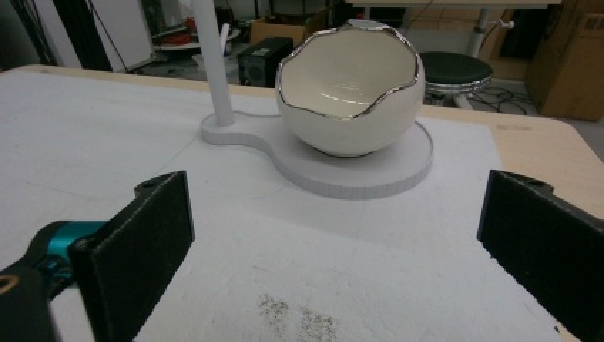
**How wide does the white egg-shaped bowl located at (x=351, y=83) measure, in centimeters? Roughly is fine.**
My estimate is 12 cm.

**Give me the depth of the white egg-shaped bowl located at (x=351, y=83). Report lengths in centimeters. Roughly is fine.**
About 33 cm from the camera.

